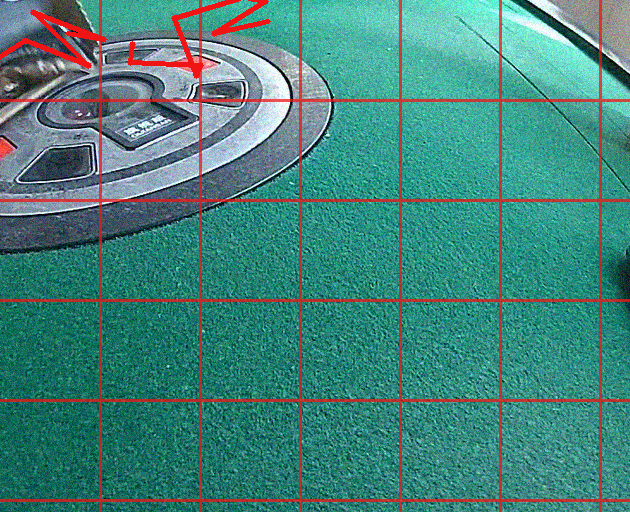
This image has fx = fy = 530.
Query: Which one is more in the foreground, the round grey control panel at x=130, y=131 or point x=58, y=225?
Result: point x=58, y=225
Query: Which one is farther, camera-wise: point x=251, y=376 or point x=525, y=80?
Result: point x=525, y=80
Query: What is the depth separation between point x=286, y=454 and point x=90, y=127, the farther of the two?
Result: 10.7 cm
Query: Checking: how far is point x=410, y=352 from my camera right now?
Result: 14.8 cm
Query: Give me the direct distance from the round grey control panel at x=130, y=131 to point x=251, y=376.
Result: 14.1 cm
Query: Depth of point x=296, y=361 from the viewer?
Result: 14.2 cm
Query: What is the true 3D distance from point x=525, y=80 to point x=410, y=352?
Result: 25.4 cm
